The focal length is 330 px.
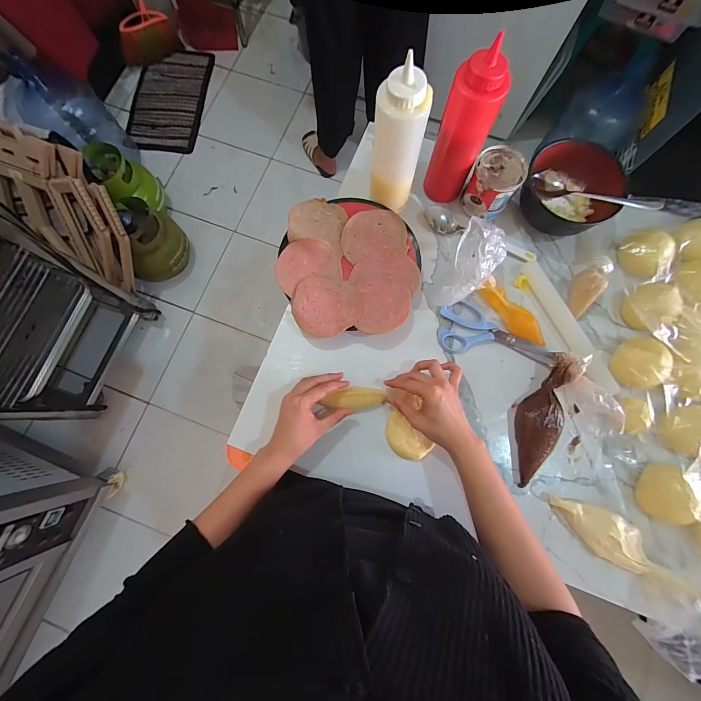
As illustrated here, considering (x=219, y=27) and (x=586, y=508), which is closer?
(x=586, y=508)

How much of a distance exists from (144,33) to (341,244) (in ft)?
6.472

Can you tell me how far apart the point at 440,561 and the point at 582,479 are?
0.342 m

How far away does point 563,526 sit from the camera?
445mm

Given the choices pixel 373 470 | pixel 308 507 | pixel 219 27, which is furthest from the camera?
pixel 219 27

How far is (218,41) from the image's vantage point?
5.803 feet

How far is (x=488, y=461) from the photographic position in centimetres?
39.6

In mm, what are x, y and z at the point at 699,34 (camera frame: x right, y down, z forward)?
(1076, -973, 1006)

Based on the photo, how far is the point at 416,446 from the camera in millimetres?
466

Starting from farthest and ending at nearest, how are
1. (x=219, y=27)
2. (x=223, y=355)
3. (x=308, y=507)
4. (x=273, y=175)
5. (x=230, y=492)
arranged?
(x=219, y=27) → (x=273, y=175) → (x=223, y=355) → (x=230, y=492) → (x=308, y=507)

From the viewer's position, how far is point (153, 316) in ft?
4.395

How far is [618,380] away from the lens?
479 mm

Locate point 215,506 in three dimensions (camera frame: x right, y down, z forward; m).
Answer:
(-0.161, 0.185, 0.389)

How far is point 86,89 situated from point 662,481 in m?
2.050

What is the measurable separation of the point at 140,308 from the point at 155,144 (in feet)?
2.949

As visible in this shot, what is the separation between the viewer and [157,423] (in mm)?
1316

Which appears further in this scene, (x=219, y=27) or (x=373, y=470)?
(x=219, y=27)

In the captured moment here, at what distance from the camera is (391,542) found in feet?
0.845

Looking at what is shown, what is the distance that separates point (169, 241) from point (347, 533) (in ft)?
4.506

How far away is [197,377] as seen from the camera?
1.355m

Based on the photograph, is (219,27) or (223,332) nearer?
(223,332)

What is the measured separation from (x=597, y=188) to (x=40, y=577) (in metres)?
1.708

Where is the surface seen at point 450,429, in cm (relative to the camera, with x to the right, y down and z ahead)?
(12.3, 9.7, 40.3)
